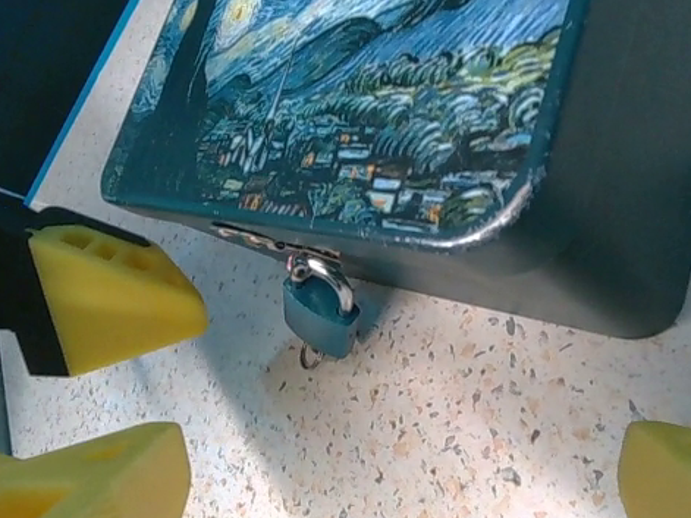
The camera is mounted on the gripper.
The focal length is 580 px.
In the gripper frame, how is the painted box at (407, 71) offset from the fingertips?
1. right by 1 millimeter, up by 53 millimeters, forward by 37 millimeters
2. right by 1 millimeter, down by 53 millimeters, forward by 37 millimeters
1. right by 1 millimeter, up by 53 millimeters, forward by 37 millimeters
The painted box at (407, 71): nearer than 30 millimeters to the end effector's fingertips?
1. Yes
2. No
2. No
